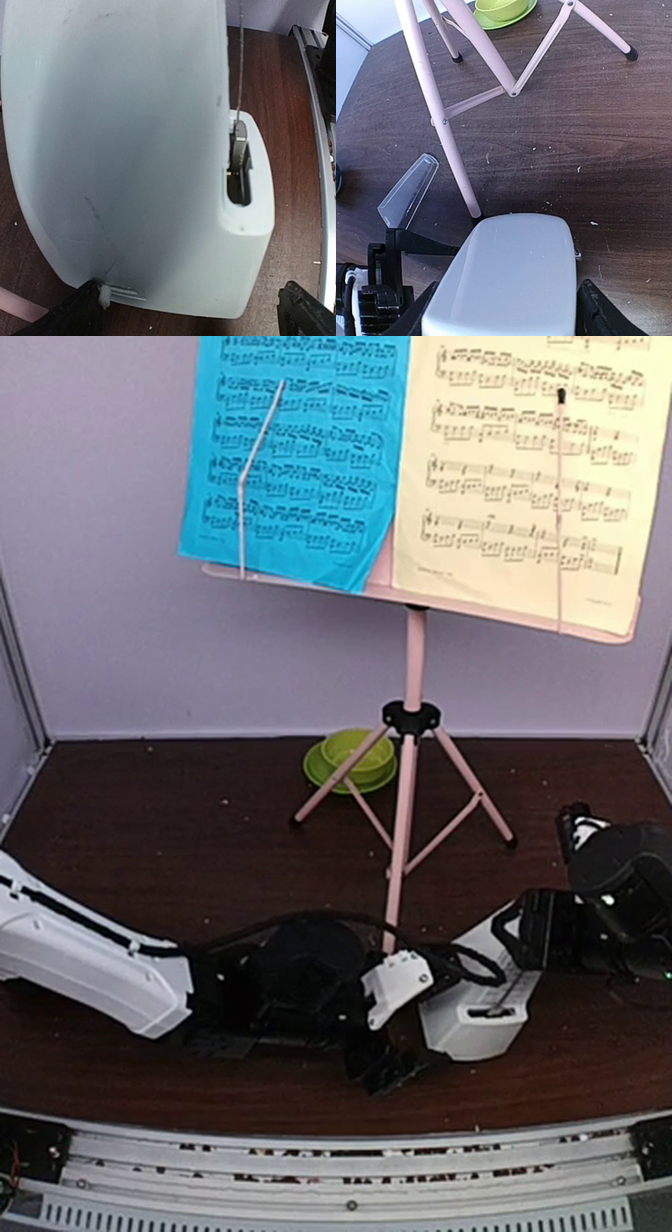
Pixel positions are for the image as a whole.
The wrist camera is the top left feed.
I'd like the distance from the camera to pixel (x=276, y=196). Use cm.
approx. 18.7 centimeters

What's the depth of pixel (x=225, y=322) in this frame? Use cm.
approx. 13.6 centimeters

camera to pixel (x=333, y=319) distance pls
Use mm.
approx. 52 millimeters

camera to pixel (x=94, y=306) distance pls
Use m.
approx. 0.088 meters

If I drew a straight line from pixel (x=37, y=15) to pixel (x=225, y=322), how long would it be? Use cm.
approx. 18.6 centimeters

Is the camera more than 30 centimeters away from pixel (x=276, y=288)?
no

